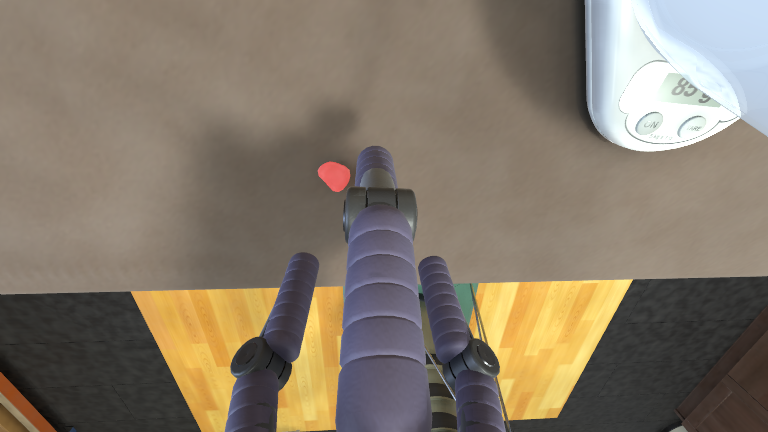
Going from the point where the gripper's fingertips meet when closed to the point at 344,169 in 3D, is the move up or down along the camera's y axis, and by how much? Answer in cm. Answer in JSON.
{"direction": "up", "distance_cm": 4.5}

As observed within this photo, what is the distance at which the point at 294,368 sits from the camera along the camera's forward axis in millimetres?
1424

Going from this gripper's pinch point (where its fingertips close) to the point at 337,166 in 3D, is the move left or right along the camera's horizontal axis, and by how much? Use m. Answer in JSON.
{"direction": "left", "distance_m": 0.025}

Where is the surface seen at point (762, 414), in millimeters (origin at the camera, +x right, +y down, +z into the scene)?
(1715, 900, 1405)

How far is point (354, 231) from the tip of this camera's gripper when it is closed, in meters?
0.067

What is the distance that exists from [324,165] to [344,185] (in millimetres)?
19

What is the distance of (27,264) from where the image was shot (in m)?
0.226

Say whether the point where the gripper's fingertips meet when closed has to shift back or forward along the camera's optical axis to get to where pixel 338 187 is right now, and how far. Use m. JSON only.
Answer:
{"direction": "forward", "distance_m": 0.079}

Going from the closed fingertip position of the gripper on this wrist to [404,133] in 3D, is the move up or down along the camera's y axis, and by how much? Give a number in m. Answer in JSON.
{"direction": "up", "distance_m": 0.066}

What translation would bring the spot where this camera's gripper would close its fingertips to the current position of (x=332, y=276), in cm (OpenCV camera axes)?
(-3.6, 3.5, 12.0)

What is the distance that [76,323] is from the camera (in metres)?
1.208

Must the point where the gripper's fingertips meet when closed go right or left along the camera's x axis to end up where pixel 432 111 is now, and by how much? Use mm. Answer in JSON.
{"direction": "right", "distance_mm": 35}

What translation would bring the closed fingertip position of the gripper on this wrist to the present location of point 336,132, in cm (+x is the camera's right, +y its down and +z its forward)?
(-2.4, -6.6, 6.3)

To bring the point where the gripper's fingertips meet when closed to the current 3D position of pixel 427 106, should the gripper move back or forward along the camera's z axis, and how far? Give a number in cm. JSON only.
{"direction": "forward", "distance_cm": 5.9}

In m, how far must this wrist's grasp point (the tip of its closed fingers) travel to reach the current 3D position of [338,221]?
0.099

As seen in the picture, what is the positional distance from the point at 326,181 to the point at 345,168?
0.63 inches

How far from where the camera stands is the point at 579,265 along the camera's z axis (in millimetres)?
261

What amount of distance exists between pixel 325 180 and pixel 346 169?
0.016 meters

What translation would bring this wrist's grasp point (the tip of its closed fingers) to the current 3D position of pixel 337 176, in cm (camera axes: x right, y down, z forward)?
(-2.5, -4.0, 7.6)

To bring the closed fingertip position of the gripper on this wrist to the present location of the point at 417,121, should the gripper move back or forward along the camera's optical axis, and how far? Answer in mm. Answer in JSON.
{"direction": "forward", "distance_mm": 63}
